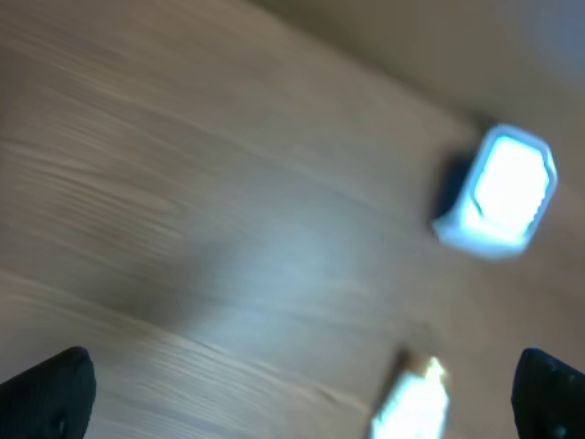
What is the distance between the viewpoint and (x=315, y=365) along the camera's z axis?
17.85 inches

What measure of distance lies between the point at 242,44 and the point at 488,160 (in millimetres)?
303

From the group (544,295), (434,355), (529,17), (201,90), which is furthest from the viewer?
(544,295)

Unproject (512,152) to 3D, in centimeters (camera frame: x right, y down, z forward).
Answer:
(23.9, -7.2, 44.7)

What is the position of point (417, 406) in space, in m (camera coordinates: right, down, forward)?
(0.133, 0.198, 0.434)

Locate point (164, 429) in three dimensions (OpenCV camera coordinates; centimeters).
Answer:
(-12.7, 20.8, 40.9)

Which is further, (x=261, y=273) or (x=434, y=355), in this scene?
(x=434, y=355)

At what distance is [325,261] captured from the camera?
47.1cm

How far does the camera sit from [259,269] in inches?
17.78

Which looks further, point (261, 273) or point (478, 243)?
point (478, 243)

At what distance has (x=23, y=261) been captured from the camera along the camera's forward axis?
1.301ft

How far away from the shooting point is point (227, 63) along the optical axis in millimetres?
471

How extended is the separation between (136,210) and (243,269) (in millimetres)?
126

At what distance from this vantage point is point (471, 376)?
1.636 feet

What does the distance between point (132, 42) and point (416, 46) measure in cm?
31.6

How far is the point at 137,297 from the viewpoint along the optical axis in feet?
1.37

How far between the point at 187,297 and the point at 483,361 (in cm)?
36.4

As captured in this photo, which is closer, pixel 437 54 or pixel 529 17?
pixel 529 17

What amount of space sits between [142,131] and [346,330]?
1.016ft

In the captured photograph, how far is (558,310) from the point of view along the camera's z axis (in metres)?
0.54

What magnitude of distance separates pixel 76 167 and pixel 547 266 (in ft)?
1.91

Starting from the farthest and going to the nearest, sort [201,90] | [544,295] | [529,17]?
[544,295], [201,90], [529,17]

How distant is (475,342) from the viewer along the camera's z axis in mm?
506
